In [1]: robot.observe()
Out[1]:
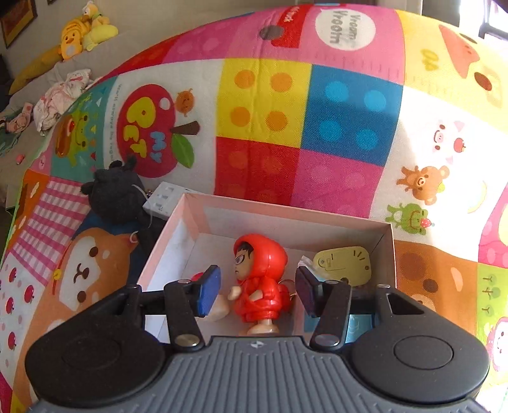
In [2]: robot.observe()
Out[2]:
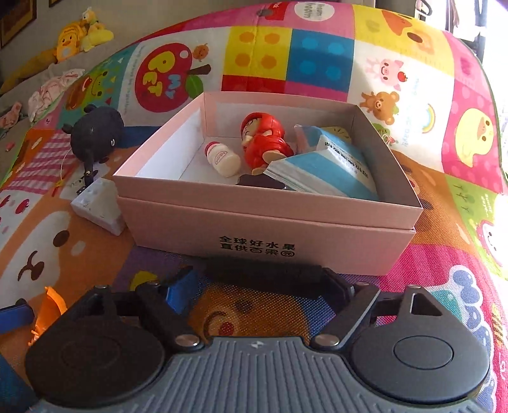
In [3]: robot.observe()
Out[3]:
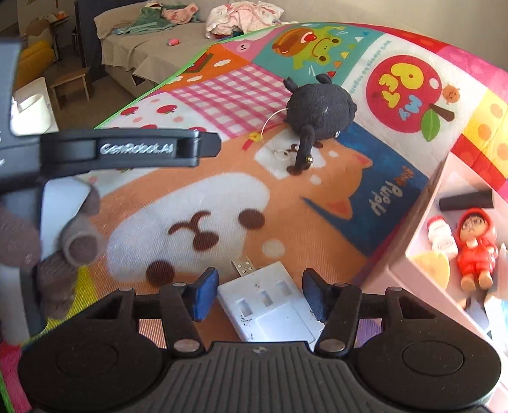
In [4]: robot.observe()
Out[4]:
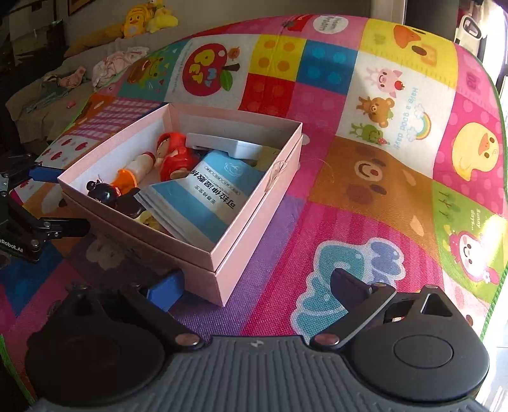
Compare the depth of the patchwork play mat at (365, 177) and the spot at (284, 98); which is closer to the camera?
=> the patchwork play mat at (365, 177)
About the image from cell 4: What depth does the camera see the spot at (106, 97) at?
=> 531 millimeters
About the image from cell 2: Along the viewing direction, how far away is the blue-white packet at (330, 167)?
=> 165 millimeters
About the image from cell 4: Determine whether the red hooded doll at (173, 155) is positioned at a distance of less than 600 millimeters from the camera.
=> yes
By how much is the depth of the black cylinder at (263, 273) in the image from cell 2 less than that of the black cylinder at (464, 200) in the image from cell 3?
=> 62 millimeters
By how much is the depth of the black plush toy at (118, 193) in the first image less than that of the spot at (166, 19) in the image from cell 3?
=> 913 millimeters
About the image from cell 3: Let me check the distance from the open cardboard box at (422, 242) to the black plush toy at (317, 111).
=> 176 millimeters
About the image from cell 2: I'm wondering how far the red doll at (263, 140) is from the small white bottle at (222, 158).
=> 44 millimeters
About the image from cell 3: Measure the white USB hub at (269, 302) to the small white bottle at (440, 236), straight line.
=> 184 millimeters
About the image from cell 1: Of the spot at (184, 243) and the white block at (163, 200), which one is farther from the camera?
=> the white block at (163, 200)
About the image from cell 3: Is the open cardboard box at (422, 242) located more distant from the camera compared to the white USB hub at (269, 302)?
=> yes
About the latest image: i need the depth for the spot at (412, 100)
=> 318 millimeters
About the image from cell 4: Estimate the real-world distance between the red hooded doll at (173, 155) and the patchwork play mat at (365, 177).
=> 238 millimeters
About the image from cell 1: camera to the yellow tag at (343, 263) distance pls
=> 200 millimeters
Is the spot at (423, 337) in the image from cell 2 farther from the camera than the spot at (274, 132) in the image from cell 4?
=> no
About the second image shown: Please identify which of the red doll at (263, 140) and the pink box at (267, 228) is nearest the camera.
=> the pink box
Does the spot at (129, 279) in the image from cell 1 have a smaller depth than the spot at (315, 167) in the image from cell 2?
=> no
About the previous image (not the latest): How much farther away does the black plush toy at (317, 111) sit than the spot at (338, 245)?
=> 54 millimeters
